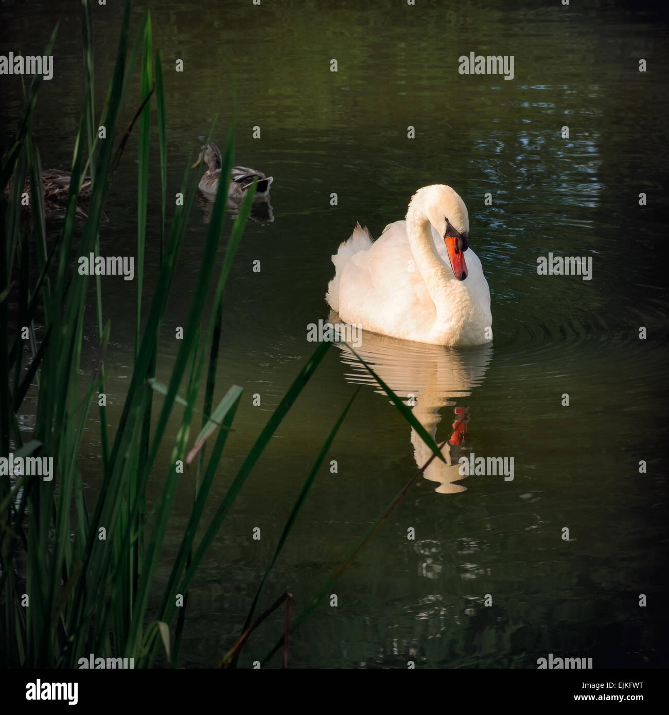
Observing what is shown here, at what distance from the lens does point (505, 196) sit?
30.5ft

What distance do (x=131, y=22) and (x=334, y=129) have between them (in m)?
6.52

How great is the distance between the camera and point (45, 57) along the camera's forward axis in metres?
2.14

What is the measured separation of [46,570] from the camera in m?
2.26

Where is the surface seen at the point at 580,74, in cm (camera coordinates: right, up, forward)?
(313, 361, 1377)

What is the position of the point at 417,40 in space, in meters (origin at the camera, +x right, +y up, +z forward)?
(1.25, 4.79, 16.34)

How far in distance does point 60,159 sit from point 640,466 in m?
7.34

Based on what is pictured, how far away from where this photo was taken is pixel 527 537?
14.4 feet

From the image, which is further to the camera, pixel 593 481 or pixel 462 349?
pixel 462 349

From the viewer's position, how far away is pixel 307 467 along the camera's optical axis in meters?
5.09

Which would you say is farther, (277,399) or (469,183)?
(469,183)

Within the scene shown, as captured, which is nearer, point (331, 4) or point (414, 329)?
point (414, 329)

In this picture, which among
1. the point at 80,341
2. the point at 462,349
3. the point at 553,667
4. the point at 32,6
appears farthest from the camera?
the point at 32,6

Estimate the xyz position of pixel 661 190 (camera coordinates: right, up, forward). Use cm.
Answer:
(285, 146, 941)

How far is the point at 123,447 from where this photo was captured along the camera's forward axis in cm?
205

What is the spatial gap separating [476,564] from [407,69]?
37.1ft

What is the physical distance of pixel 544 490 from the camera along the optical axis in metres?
4.79

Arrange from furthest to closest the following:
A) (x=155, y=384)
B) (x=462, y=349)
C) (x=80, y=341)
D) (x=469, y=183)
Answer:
(x=469, y=183), (x=462, y=349), (x=80, y=341), (x=155, y=384)

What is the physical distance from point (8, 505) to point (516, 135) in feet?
32.3

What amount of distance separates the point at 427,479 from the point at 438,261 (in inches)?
88.2

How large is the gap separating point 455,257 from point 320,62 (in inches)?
364

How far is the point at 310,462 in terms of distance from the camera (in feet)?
16.7

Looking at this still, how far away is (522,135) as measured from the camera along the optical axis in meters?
11.2
